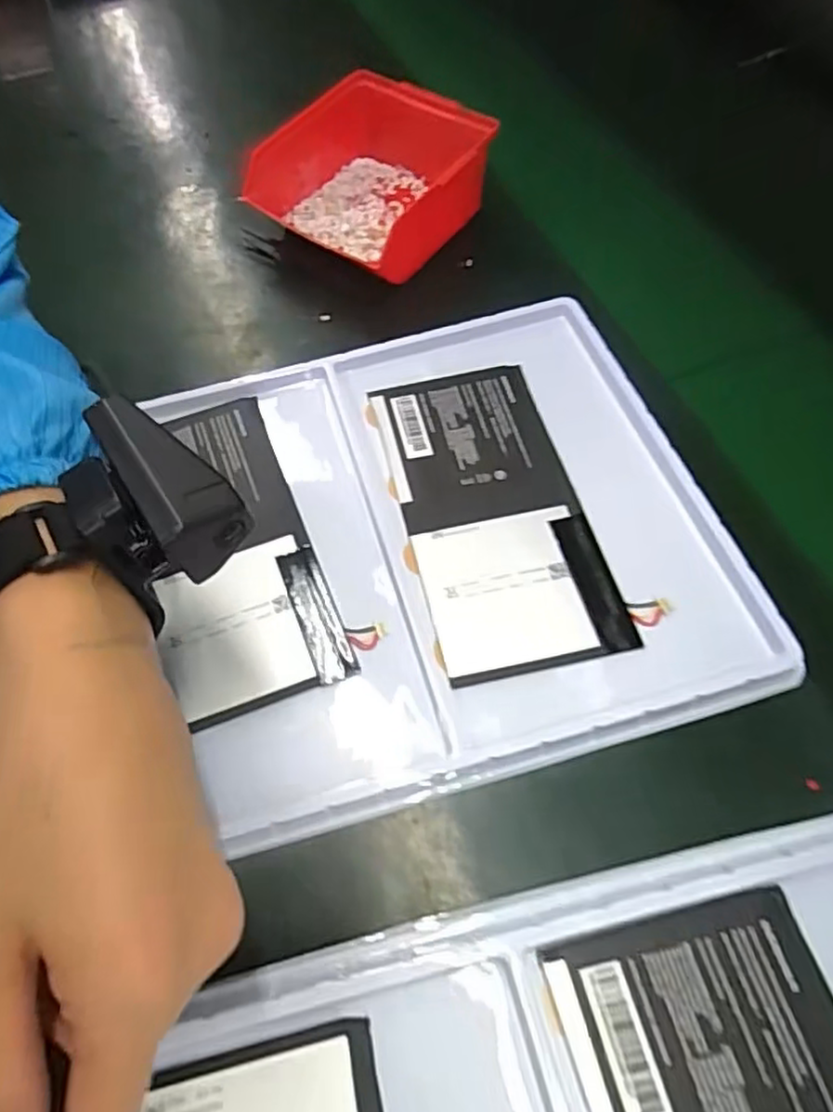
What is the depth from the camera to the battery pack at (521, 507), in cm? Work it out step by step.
Edges: (459, 375), (546, 670)
True size parallel to the image plane ≈ 16.2 cm
Size in pixels = √((546 - 459)² + (670 - 375)²) = 308 px
Focal length ≈ 680 px
Depth = focal length × true size / size in pixels = 680 × 16.2 / 308 = 35.8 cm
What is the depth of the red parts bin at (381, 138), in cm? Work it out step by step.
Edges: (284, 123), (471, 220)
True size parallel to the image plane ≈ 14.7 cm
Size in pixels = √((471 - 284)² + (220 - 123)²) = 211 px
Depth = focal length × true size / size in pixels = 680 × 14.7 / 211 = 47.4 cm
